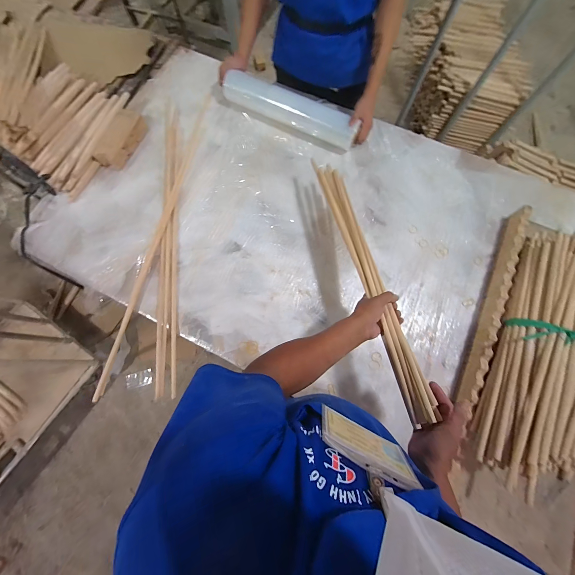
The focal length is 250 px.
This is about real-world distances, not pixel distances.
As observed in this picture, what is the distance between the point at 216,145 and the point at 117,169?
13.73 inches

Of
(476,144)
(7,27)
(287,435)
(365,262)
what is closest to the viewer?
(287,435)

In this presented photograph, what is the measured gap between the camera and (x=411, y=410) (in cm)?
49.7

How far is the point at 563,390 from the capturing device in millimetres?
547

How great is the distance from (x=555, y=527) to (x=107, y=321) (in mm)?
1921

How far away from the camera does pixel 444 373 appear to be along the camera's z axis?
2.284 ft

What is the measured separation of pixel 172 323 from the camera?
2.449ft

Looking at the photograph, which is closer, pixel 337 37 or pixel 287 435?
pixel 287 435

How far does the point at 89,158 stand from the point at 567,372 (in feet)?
4.768

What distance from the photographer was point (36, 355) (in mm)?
1251

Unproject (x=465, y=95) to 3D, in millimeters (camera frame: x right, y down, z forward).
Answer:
(853, -918, 1218)

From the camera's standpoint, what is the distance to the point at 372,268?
61.5cm

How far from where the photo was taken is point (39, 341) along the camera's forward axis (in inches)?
48.69

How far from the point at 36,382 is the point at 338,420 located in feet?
5.415

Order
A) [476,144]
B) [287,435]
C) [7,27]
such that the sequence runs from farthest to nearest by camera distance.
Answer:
1. [476,144]
2. [7,27]
3. [287,435]

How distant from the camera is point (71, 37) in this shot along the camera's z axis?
104.7 cm

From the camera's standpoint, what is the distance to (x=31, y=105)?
0.777m

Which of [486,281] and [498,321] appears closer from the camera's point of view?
[498,321]

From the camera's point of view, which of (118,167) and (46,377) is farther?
(46,377)

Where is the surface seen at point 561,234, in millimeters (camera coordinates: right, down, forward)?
(757, -147, 702)

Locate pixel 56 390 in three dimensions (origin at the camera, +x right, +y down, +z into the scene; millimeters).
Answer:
(-1119, 498, 1229)

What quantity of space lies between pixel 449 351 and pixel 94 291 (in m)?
1.092

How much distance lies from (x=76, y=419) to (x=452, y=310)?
1.853m
